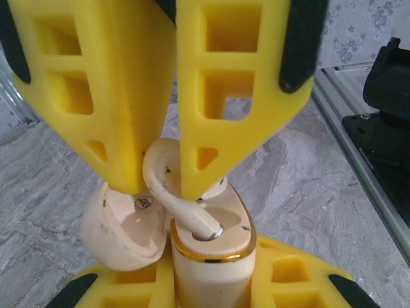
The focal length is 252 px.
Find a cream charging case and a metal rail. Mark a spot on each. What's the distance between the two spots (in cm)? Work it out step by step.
Cream charging case: pixel (215, 269), depth ≈ 5.2 cm
Metal rail: pixel (358, 161), depth ≈ 34.9 cm
Gap across the image ≈ 21.6 cm
Depth gap = 34.9 − 5.2 = 29.7 cm
Distance = √(gap across the image² + depth gap²) = √(21.6² + 29.7²) = 36.7 cm
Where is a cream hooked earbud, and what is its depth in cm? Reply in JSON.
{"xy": [186, 211], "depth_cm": 5.5}
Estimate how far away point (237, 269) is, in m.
0.05
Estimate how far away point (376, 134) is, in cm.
31.8
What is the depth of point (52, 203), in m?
0.39
